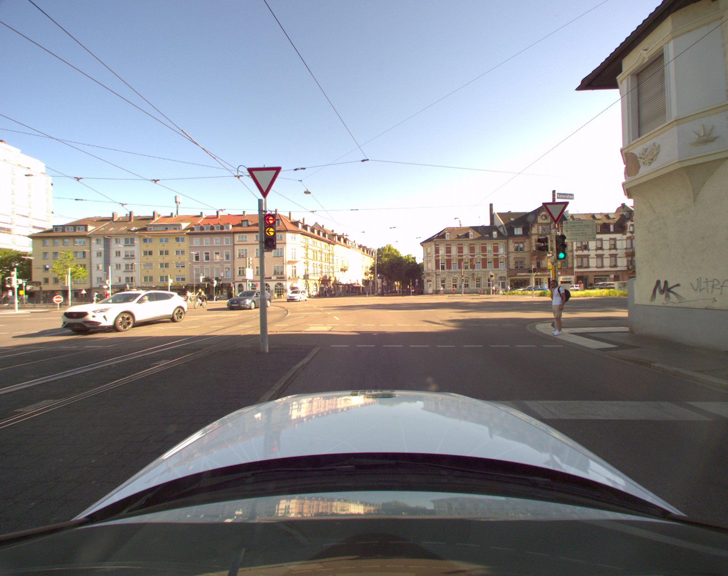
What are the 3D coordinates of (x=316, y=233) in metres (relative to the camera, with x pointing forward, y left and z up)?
(70.01, 13.63, 13.33)

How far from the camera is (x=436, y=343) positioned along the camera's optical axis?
24.0 feet

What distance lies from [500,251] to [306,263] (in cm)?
4241

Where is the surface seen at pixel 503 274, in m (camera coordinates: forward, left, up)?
(57.12, -28.17, 2.41)

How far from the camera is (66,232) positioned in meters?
59.5

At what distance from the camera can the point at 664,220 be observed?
6.78m

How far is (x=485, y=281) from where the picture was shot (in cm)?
5729

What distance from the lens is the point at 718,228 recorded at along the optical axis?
5.71 metres

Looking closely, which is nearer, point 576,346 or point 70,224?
point 576,346

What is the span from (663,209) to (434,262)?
51296 mm

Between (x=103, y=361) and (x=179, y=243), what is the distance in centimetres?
6414

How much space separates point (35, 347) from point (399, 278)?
245ft

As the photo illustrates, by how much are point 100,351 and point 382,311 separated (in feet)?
40.4

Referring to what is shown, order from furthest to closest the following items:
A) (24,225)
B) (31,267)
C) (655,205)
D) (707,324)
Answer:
(24,225)
(31,267)
(655,205)
(707,324)

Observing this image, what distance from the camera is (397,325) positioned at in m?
10.7

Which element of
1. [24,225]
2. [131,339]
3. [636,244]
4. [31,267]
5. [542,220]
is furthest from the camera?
[24,225]

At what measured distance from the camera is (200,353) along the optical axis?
6171 millimetres

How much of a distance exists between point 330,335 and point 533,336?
242 inches

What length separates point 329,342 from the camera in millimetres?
7413

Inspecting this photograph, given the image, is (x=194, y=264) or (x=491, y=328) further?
(x=194, y=264)

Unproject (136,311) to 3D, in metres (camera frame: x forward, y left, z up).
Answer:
(10.66, 9.11, -0.96)

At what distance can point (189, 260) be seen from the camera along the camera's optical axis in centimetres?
5846
